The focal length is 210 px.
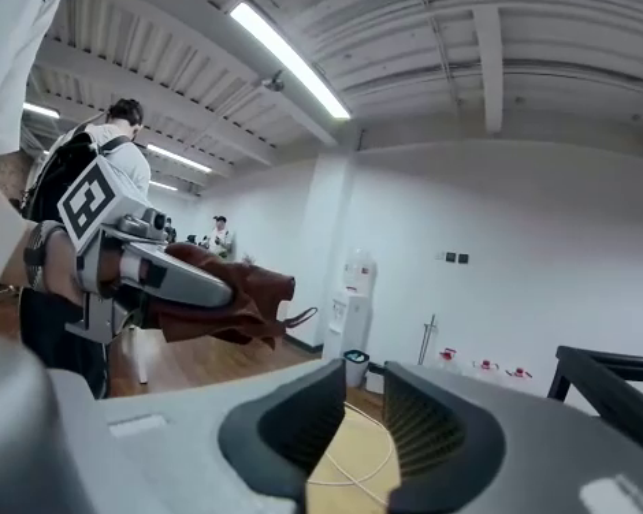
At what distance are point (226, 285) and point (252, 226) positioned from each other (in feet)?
11.68

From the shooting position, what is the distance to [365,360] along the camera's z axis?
1721 mm

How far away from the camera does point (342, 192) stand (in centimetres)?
226.6

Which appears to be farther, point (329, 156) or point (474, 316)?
point (329, 156)

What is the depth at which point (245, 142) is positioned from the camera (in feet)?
9.98

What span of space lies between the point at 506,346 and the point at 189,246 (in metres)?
1.98

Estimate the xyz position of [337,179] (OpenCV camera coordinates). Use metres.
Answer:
(0.163, -0.893, 2.302)

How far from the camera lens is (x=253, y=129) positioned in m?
2.92

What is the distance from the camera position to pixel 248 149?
10.176ft

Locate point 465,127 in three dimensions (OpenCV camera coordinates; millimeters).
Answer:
(1338, -1292, 1498)

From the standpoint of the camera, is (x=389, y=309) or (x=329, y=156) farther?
(x=329, y=156)

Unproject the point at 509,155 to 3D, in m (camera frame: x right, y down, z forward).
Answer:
(1.623, -0.948, 1.254)

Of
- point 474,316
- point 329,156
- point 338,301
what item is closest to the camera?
point 474,316

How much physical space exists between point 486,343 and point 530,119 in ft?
6.95

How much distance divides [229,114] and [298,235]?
204.0 centimetres

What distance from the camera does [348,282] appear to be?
2.00m

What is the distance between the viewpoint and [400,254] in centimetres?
188.9

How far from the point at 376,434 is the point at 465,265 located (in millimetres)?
1597

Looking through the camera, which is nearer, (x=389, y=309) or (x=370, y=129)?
(x=389, y=309)

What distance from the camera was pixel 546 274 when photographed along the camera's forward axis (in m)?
1.02

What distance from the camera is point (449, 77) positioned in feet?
3.91

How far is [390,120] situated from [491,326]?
241.0 centimetres

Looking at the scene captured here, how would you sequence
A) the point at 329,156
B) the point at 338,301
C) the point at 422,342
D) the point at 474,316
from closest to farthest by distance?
the point at 474,316 < the point at 422,342 < the point at 338,301 < the point at 329,156
